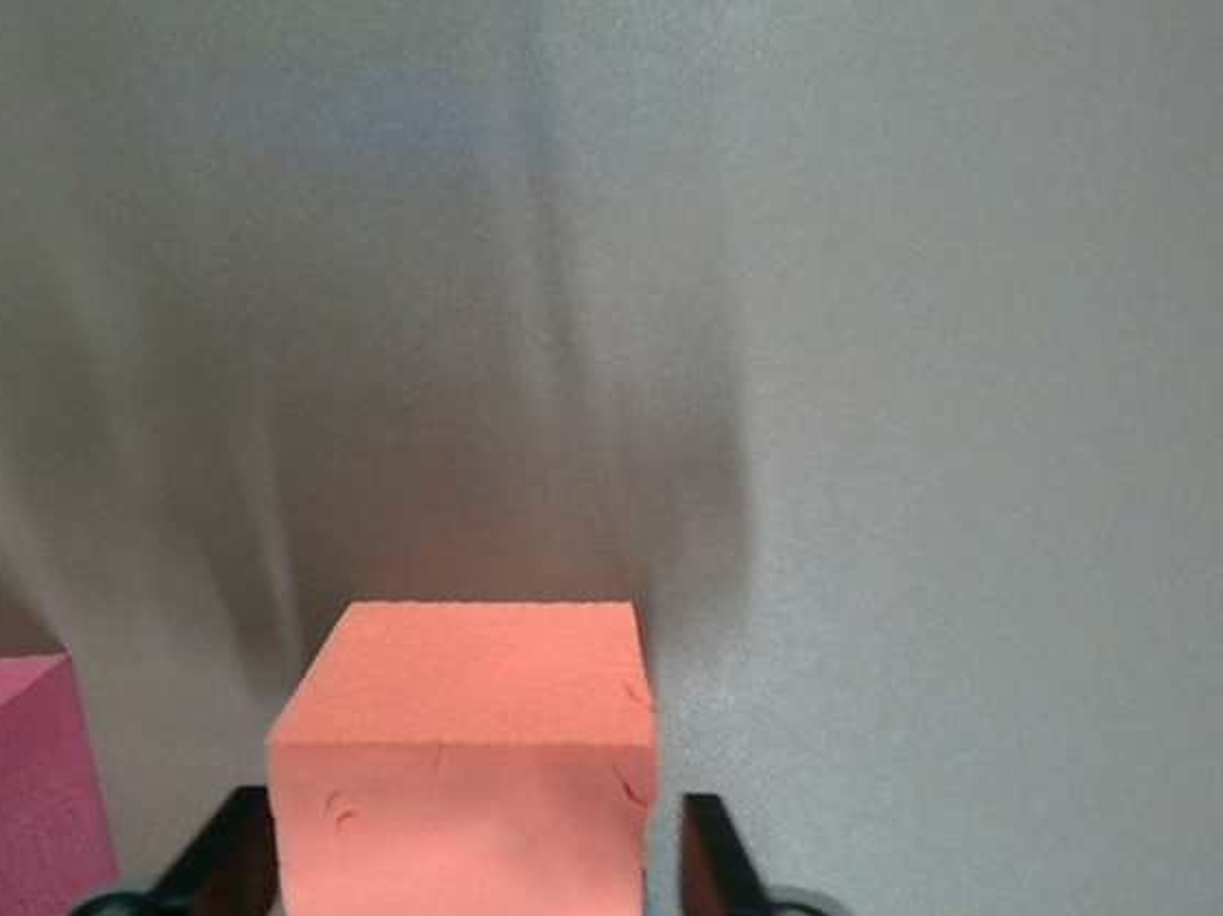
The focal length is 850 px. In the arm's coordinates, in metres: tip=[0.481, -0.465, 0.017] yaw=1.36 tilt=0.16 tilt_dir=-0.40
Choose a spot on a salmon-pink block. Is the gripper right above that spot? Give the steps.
Salmon-pink block: pixel (465, 749)
Going straight down, the gripper lands at: (479, 850)
Offset right in the image ≈ 0.003 m
Offset up in the image ≈ 0.042 m
Image right, in the arm's axes = (cos(yaw), sin(yaw)) = (cos(1.36), sin(1.36)) = (0.209, 0.978)
Image up, in the arm's axes = (-sin(yaw), cos(yaw)) = (-0.978, 0.209)
Move = offset right × image right + offset up × image up = 0.003 × (0.209, 0.978) + 0.042 × (-0.978, 0.209) = (-0.040, 0.012) m
Goal = tip + move = (0.481, -0.465) + (-0.040, 0.012) = (0.441, -0.453) m
Length of the move = √((-0.040)² + 0.012²) = 0.042 m
Lined up (within 0.02 m)? 0.042 ≥ 0.02, so no
